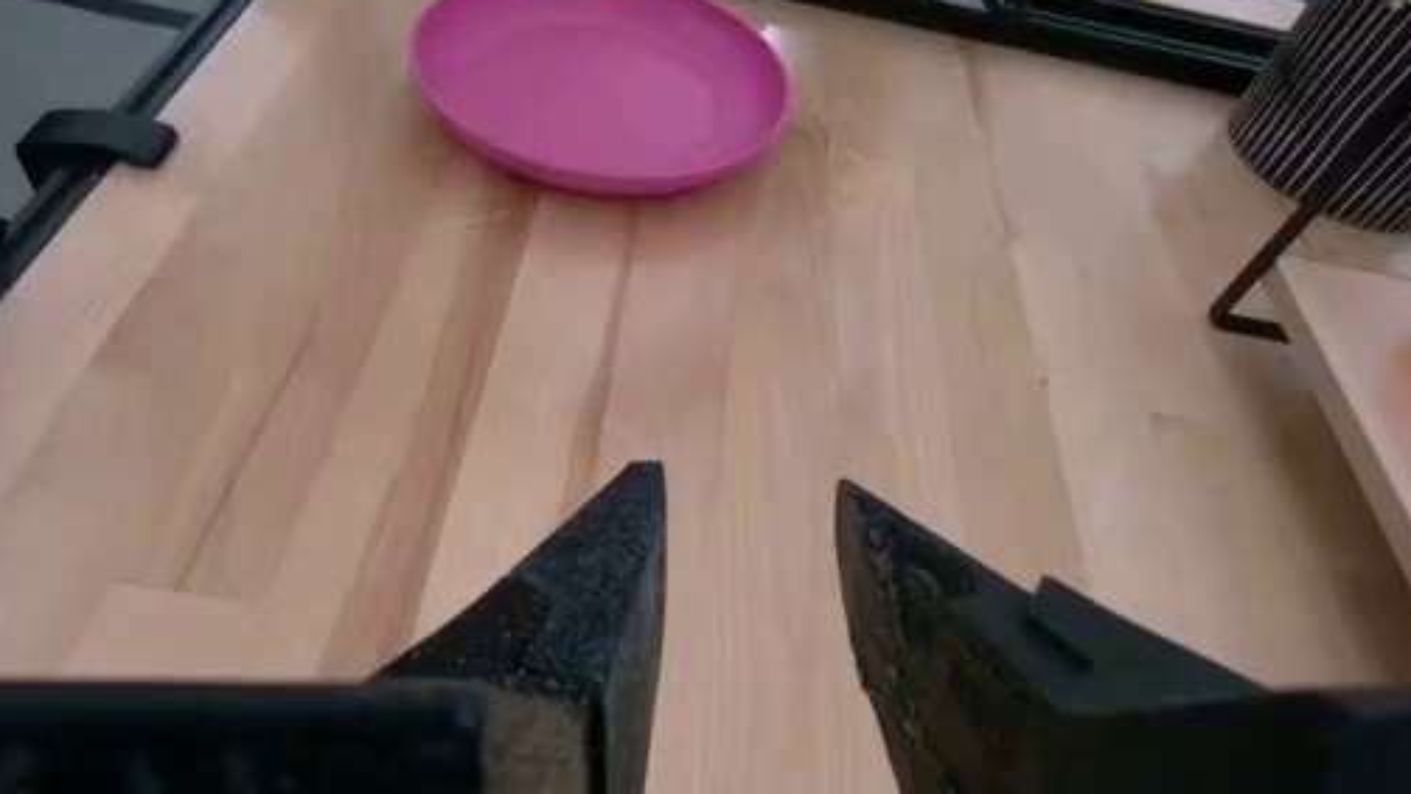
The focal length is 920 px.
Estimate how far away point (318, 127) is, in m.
0.429
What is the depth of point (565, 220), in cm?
41.3
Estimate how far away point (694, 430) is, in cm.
34.7
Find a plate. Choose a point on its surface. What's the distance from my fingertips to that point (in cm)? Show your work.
Where the fingertips would meet: at (736, 495), depth: about 10.9 cm
Plate: at (593, 71), depth: about 48.6 cm
Forward = object depth - fingertip depth = 48.6 - 10.9 = 37.7 cm
Right of the fingertips: about -4.0 cm
Down from the fingertips: about -16.1 cm
Total distance = sqrt(forward^2 + right^2 + down^2) = sqrt(37.7^2 + (-4.0)^2 + (-16.1)^2) = 41.2 cm
